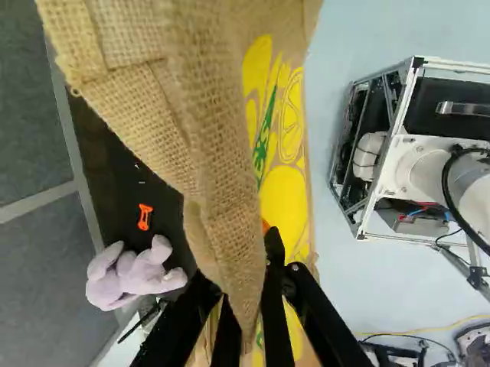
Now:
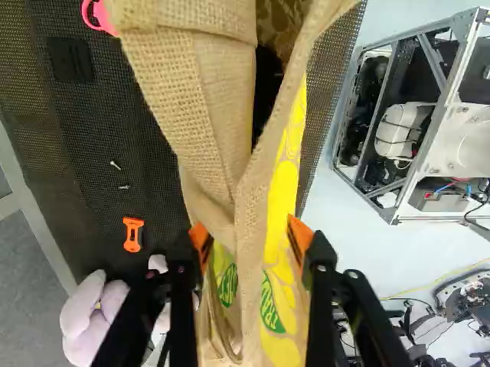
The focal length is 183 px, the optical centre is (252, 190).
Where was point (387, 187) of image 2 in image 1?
[357, 205]
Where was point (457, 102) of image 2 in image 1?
[402, 134]
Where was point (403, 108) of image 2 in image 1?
[370, 137]
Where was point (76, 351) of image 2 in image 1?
[94, 292]
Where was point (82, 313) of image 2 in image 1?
[102, 265]
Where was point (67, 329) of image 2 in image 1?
[90, 274]
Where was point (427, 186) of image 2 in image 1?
[402, 208]
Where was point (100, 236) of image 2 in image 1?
[124, 216]
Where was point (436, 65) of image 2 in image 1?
[389, 102]
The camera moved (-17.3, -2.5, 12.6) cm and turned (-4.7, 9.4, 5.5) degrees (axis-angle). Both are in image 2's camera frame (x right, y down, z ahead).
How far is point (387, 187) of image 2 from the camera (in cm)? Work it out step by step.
Same point in image 1: (357, 205)
Lens distortion: small
Without the rotation = (357, 205) rotated by (4.7, -9.4, -5.5) degrees = (320, 181)
Disparity in x = 320 - 387 = -67 px
Pixels from centre = 320 - 252 = 68 px
Depth = (focal length × move right - pixels from centre × move ahead) / disparity = (183 × (-17.3) - 68 × 12.6) / (-67) = (-3165.9 - 856.8) / (-67) = -4022.7 / (-67) = 60.0 cm
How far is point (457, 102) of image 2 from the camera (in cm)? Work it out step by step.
Same point in image 1: (402, 134)
Lens distortion: too large to triangulate
Depth by eye ≈ 41.3 cm
